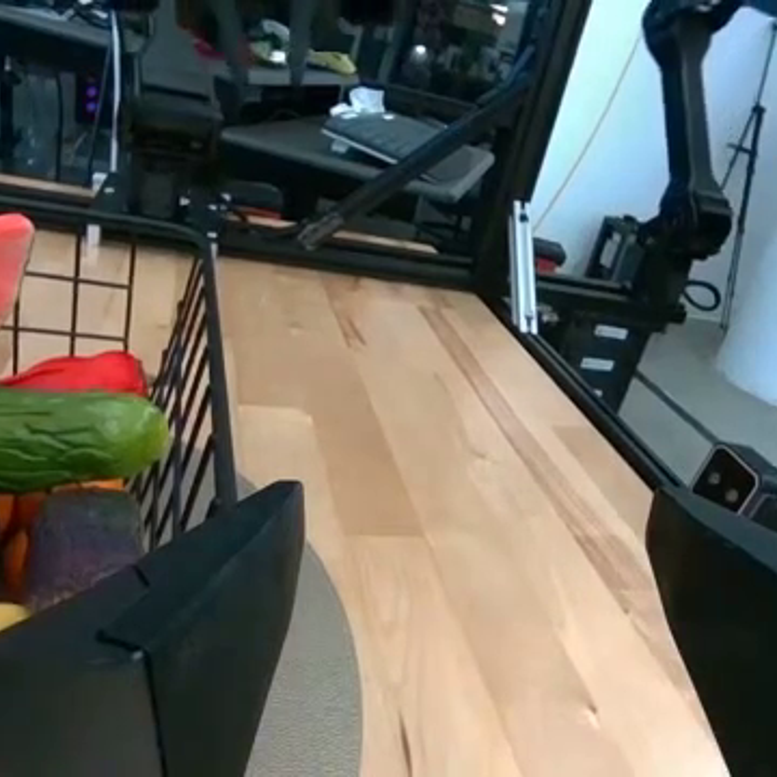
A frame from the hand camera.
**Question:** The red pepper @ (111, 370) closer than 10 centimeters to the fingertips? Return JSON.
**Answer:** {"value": false}

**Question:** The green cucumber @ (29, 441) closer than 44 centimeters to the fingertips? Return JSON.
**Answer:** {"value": true}

